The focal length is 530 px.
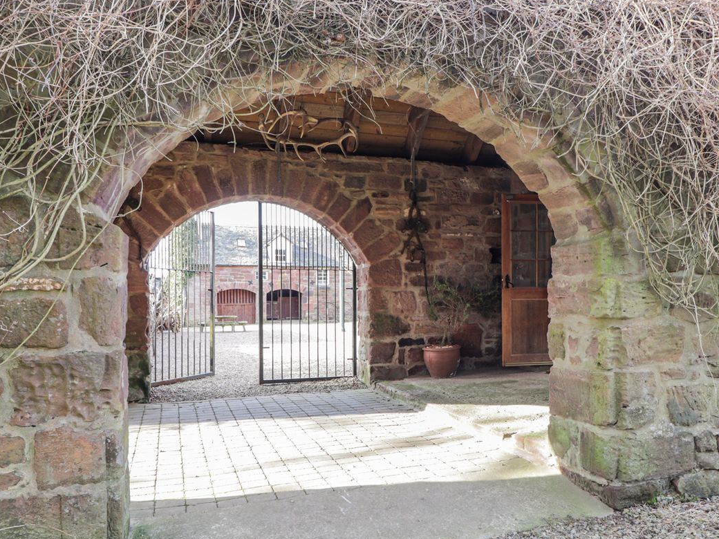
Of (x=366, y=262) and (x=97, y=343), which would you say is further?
(x=366, y=262)

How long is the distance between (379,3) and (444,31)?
0.94 feet

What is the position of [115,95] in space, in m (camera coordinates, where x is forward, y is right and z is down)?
(1.86, -0.82, -0.58)

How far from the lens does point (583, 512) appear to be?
241 centimetres

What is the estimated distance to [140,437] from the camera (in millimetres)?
3831

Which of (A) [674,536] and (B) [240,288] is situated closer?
(A) [674,536]

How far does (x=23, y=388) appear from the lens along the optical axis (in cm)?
174

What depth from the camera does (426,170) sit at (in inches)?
244

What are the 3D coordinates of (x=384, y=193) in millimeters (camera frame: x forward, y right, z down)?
(5992, 286, -834)

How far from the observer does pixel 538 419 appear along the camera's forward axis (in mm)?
3737

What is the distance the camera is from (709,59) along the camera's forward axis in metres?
2.48

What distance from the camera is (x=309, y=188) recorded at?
574cm

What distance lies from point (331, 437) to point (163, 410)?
1978mm

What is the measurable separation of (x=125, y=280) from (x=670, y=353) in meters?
2.48

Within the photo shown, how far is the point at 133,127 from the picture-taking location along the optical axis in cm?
193

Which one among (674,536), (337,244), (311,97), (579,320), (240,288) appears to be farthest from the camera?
(240,288)

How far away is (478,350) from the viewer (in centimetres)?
628

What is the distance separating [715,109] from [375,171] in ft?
12.6

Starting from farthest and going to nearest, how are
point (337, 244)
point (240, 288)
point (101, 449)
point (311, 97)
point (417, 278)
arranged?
point (240, 288), point (337, 244), point (417, 278), point (311, 97), point (101, 449)

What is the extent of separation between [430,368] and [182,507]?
12.5ft

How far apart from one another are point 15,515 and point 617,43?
9.84ft

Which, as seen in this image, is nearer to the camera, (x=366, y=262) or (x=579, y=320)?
(x=579, y=320)

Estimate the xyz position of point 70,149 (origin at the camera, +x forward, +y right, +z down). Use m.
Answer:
(1.78, -0.93, -0.38)
